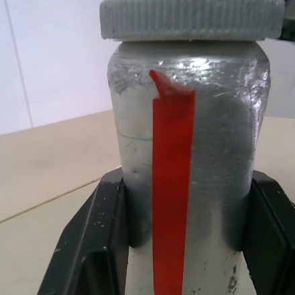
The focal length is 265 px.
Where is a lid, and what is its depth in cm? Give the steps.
Pixel: (191, 18)
Edge pixels: (100, 20), (282, 20)
Span in the image = 282 − 100 = 182 px
Actual span ≈ 4.3 cm
Depth = focal length × actual span ÷ span in the image = 265 × 4.3 ÷ 182 = 6.3 cm
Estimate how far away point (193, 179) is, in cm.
6.7
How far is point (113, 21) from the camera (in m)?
0.06
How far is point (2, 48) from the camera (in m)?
0.55
